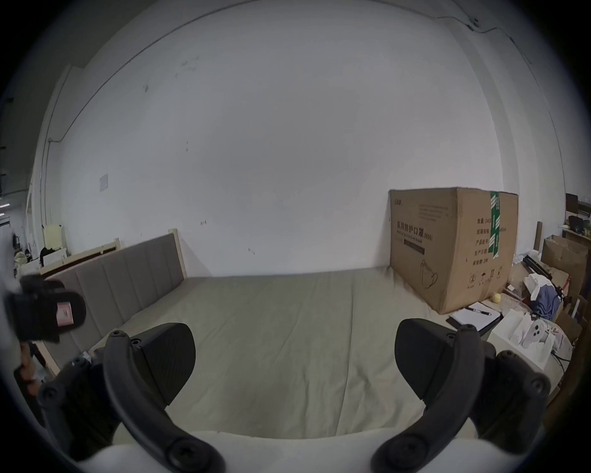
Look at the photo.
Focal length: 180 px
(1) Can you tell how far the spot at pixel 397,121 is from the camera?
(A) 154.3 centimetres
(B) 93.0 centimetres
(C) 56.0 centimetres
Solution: (B)
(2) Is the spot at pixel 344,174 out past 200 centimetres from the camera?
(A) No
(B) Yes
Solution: (A)
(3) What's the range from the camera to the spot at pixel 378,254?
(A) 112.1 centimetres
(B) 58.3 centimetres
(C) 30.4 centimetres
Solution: (A)
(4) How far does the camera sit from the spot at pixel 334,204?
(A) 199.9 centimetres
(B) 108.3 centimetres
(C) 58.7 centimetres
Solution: (B)
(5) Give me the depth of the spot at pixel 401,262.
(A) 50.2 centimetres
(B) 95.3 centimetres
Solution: (B)
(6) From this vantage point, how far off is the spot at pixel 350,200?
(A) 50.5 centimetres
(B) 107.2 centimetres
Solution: (B)
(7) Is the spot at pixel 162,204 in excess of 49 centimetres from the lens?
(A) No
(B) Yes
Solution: (B)
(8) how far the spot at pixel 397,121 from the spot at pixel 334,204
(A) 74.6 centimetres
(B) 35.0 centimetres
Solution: (A)
